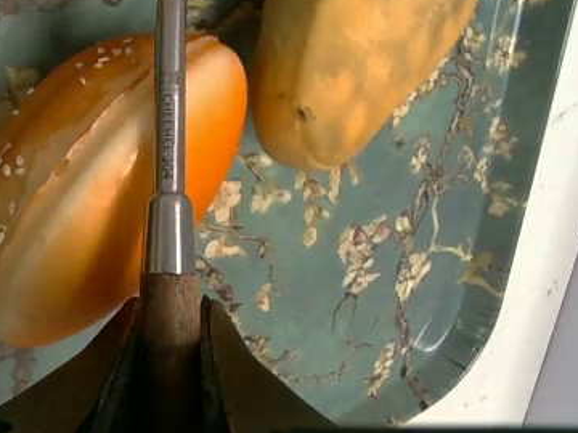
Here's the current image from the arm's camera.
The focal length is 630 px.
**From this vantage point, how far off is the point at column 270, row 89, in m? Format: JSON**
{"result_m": 0.160}

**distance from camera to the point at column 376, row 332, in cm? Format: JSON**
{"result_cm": 30.2}

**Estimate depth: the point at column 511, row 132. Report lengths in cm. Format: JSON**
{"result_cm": 30.0}

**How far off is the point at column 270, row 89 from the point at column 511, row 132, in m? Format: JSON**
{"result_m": 0.174}

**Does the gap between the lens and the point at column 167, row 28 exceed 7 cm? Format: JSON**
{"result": true}

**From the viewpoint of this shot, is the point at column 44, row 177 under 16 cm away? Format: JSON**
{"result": true}

